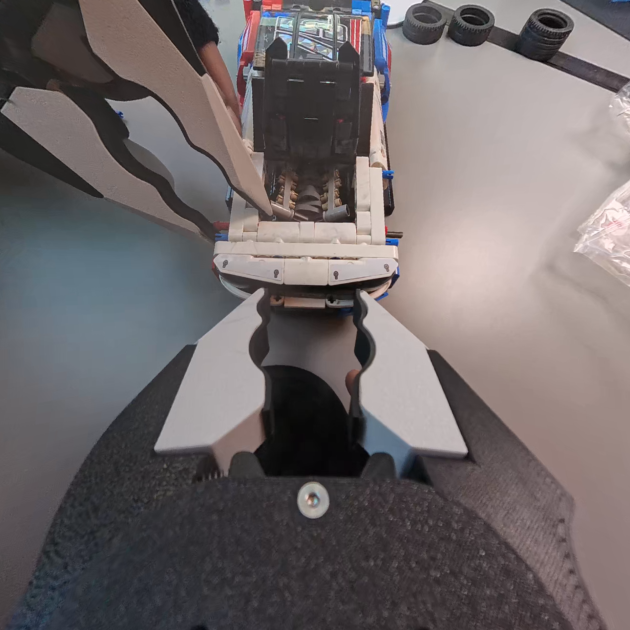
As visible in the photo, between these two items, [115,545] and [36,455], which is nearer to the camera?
[115,545]

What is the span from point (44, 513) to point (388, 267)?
225mm

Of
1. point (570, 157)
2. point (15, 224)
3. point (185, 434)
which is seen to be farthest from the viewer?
point (570, 157)

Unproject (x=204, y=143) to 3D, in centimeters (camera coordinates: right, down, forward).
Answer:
(-5.1, -7.9, 12.2)

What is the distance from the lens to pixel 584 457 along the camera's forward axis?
0.157 meters

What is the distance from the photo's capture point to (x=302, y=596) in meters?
0.039

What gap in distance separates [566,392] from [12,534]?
325mm

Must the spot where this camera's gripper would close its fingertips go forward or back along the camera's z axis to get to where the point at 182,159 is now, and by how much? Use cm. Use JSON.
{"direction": "forward", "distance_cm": 6.6}

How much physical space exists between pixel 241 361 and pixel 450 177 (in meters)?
0.234

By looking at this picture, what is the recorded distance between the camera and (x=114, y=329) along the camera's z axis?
0.566 ft

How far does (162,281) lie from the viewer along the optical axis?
0.605 feet

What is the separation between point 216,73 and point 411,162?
6.40 inches

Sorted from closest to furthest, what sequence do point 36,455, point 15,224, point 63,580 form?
point 63,580 → point 36,455 → point 15,224

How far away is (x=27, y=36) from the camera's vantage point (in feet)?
0.327

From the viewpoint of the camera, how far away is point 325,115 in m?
0.146

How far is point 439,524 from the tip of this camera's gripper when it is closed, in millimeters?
120

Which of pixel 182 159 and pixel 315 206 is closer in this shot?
pixel 315 206

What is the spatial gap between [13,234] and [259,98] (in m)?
0.201

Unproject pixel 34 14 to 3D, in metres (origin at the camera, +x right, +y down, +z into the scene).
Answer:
(-0.102, -0.110, 0.097)

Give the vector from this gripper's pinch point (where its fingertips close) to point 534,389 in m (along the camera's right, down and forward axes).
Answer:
(0.140, 0.062, 0.017)

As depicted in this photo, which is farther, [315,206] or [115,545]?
[315,206]

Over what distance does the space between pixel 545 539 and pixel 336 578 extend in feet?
0.128

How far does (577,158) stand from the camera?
0.769 ft

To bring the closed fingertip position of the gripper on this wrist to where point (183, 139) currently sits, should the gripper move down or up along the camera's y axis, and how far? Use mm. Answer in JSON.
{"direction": "up", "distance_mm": 136}

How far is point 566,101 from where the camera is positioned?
0.257 m

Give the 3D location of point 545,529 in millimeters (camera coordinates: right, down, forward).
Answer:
(43, 40, 49)

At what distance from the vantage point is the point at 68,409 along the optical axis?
15.6 cm
